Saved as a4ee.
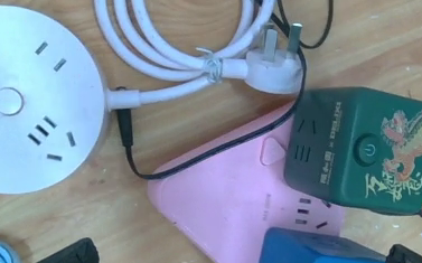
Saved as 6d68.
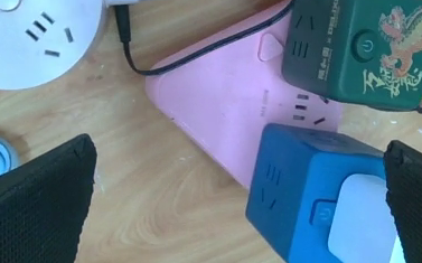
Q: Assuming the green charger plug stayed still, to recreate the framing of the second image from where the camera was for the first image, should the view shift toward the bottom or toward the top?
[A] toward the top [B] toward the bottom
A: [B]
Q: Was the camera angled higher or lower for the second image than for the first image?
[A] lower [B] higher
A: [A]
